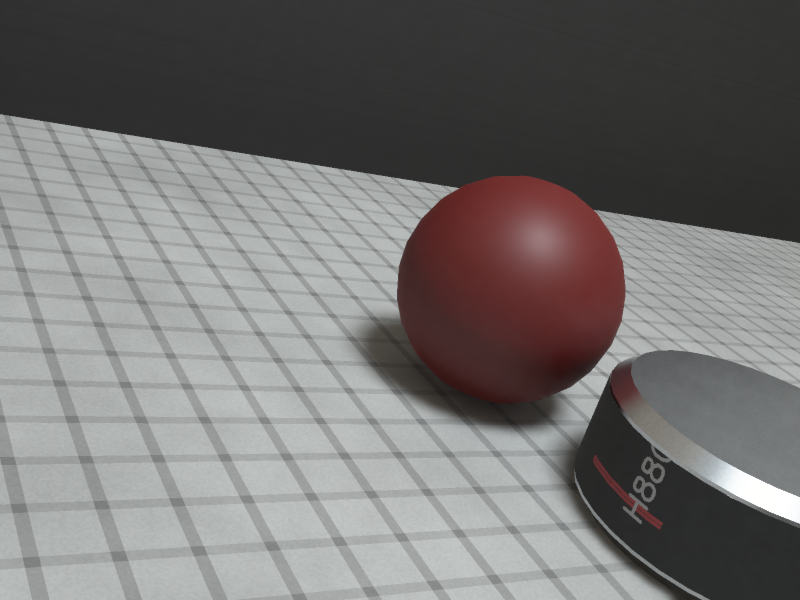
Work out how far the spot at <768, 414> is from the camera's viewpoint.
255mm
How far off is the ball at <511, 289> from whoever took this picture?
257mm
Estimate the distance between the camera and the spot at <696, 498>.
220mm
